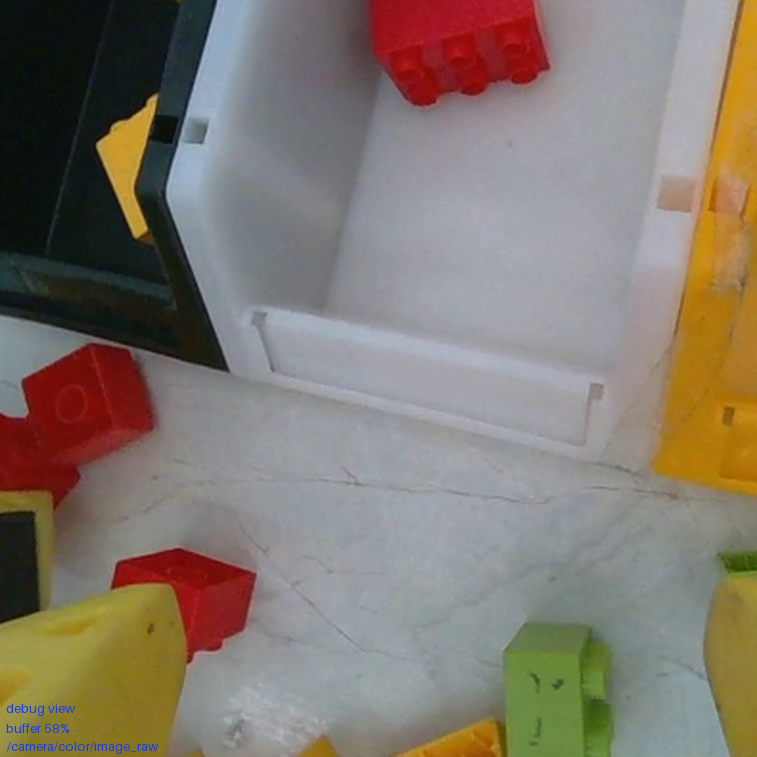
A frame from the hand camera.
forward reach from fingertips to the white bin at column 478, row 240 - 6 inches
